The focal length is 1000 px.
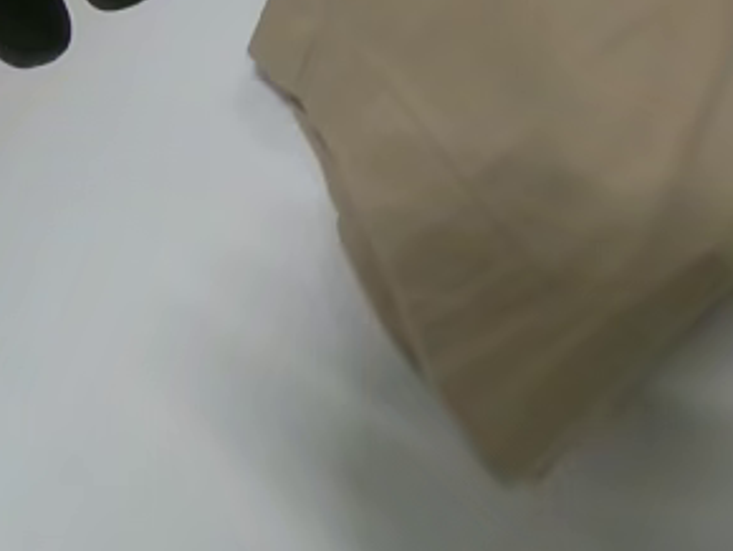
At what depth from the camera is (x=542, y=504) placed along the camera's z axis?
22.8 centimetres

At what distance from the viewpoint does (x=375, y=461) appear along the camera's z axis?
26.3cm

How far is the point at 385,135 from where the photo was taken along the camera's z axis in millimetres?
295

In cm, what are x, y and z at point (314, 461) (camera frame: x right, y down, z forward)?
(-1.4, 5.1, 27.6)

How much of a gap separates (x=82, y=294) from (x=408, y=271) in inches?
6.94

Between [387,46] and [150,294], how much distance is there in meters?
0.13

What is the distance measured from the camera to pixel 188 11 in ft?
1.53

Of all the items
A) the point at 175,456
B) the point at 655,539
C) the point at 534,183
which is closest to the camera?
the point at 655,539

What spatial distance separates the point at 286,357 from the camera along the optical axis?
0.991ft

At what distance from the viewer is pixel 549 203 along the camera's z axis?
0.25 meters

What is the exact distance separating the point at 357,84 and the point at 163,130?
13.4cm

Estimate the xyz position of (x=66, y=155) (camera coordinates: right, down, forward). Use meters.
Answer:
(-0.140, -0.056, 0.462)

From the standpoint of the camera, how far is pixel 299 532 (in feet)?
0.88

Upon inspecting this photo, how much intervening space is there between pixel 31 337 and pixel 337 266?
15.3cm

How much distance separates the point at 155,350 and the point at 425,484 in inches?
5.12

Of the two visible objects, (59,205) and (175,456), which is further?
(59,205)

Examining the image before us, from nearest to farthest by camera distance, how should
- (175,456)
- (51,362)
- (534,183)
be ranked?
1. (534,183)
2. (175,456)
3. (51,362)

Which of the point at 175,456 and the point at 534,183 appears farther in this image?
the point at 175,456

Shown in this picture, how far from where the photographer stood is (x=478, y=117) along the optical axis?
274mm

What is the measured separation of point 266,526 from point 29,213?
0.788ft

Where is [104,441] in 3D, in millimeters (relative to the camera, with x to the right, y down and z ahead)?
(-87, 55, 334)

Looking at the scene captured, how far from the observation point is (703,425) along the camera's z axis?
215mm

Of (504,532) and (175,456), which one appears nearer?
(504,532)
